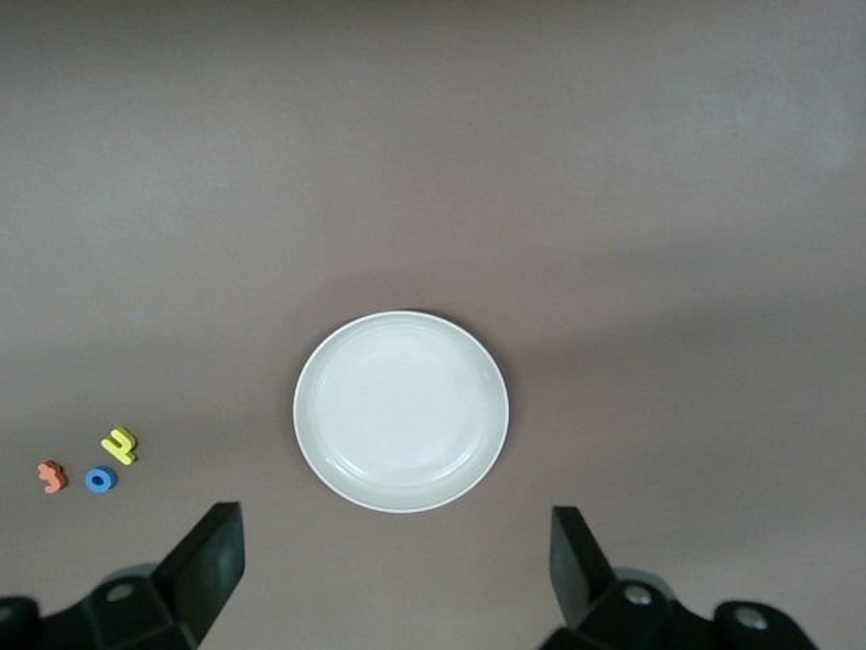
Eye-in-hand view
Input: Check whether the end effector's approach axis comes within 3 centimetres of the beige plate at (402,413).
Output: Nope
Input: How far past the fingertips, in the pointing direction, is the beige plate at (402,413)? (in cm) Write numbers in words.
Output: Thirty-four centimetres
